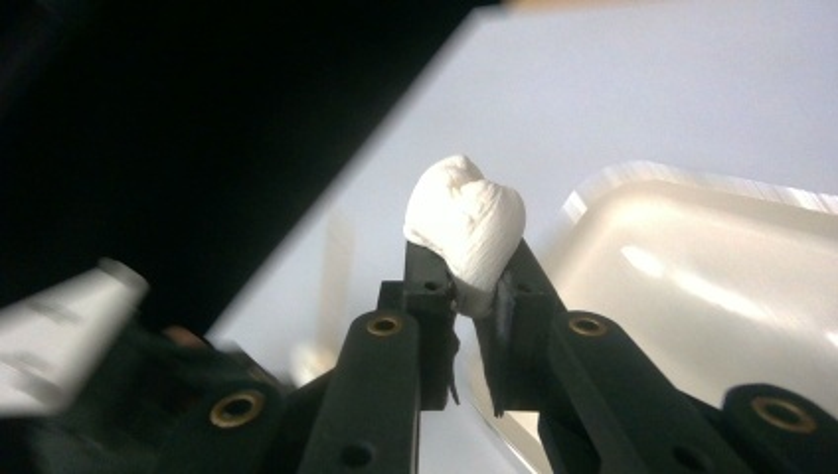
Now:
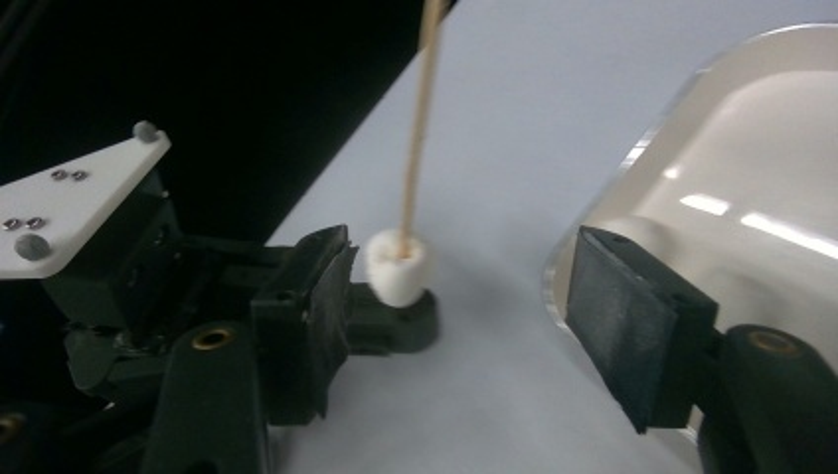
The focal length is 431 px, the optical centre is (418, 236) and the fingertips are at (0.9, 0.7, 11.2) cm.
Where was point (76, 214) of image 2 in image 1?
[75, 356]
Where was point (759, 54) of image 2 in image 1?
[618, 195]
